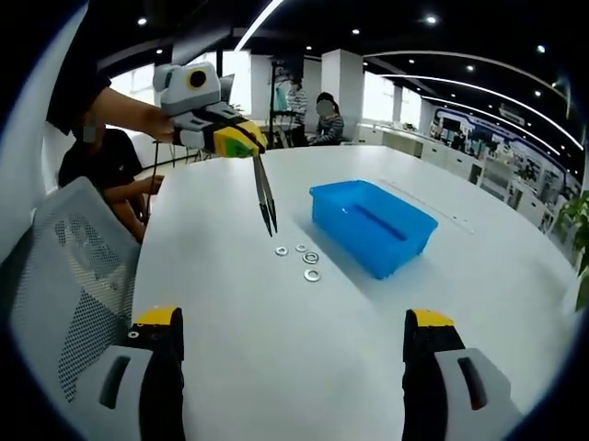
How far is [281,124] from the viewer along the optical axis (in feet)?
6.568

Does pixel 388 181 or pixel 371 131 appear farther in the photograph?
pixel 371 131

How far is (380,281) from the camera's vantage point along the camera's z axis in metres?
0.204

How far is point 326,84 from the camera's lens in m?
3.468

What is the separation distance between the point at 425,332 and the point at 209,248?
0.843 ft

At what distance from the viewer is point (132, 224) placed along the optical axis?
579 mm

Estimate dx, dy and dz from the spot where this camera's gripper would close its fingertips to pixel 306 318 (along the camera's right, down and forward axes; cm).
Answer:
(0.6, 2.7, 4.2)

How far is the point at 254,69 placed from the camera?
3.190 metres

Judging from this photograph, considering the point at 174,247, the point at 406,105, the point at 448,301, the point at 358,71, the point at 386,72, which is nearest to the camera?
the point at 448,301

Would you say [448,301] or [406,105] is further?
[406,105]

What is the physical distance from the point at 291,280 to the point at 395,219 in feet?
0.641

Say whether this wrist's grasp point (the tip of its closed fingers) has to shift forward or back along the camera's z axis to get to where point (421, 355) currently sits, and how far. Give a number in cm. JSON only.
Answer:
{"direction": "back", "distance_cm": 6.8}

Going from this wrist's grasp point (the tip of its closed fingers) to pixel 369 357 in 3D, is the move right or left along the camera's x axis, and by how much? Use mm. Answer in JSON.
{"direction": "right", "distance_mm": 59}

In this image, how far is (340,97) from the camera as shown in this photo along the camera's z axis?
3356mm

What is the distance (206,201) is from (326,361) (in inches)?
13.88

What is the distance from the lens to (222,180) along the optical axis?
0.466m

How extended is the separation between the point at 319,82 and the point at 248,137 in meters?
4.872

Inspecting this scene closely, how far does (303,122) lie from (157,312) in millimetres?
2585

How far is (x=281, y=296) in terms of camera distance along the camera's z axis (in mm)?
190

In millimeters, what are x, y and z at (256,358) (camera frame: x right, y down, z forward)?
(-33, 112, 130)

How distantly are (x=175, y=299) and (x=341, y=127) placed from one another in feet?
7.546

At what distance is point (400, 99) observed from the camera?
174.40 inches

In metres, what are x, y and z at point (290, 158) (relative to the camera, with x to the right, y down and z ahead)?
(-0.019, -0.227, 0.645)

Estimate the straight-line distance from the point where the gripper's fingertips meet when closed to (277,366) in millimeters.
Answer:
56

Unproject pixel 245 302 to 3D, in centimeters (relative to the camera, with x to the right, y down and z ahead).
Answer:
(-5.1, 7.9, 18.0)

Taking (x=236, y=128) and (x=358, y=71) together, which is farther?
(x=358, y=71)

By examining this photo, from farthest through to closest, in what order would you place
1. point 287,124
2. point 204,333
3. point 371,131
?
1. point 371,131
2. point 287,124
3. point 204,333
